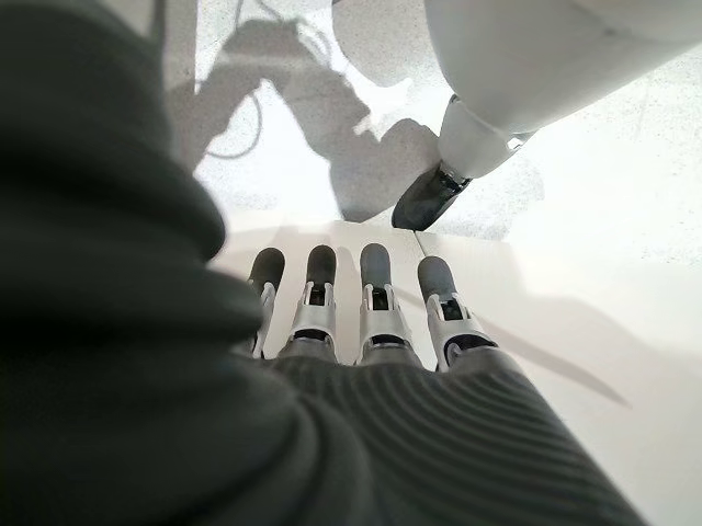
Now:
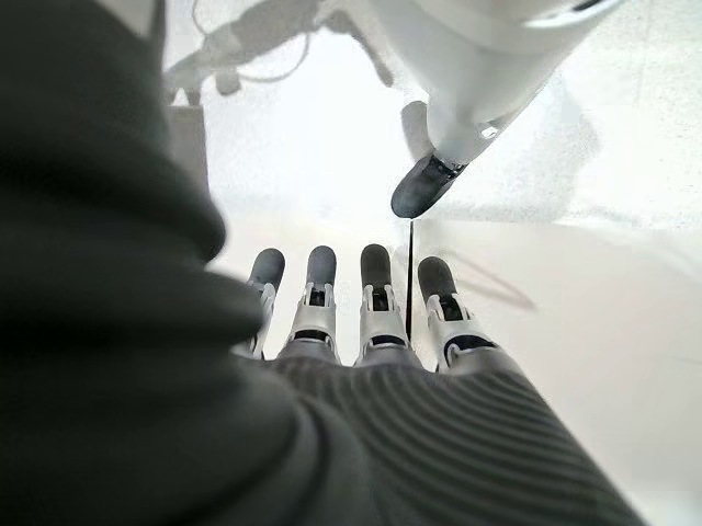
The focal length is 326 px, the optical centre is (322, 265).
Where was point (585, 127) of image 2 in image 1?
[585, 156]
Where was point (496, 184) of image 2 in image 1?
[496, 204]
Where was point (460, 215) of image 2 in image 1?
[458, 232]
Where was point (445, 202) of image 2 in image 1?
[445, 218]
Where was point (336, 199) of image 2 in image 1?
[331, 205]
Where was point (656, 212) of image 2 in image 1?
[648, 245]
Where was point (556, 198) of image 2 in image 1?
[554, 224]
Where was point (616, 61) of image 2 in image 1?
[619, 96]
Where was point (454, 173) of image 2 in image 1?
[459, 188]
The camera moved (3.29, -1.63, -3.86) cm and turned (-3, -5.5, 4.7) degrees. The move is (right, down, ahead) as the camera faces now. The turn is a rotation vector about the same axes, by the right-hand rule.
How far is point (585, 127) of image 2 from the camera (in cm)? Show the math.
Same point in image 1: (585, 156)
Lens distortion: small
With the camera's turn undone = (585, 156) rotated by (3, 5.5, -4.7) degrees = (636, 101)
Disparity in x = 636 - 585 = 51 px
Pixels from centre = 636 - 322 = 314 px
Depth = (focal length * move right - pixels from centre * move ahead) / disparity = (326 * 3.29 - 314 * (-3.86)) / 51 = (1072.54 - (-1212.04)) / 51 = 2284.58 / 51 = 44.8 cm
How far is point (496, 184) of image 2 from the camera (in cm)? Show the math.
Same point in image 1: (496, 204)
Lens distortion: small
With the camera's turn undone = (496, 204) rotated by (3, 5.5, -4.7) degrees = (534, 166)
Disparity in x = 534 - 496 = 38 px
Pixels from centre = 534 - 322 = 212 px
Depth = (focal length * move right - pixels from centre * move ahead) / disparity = (326 * 3.29 - 212 * (-3.86)) / 38 = (1072.54 - (-818.32)) / 38 = 1890.86 / 38 = 49.8 cm
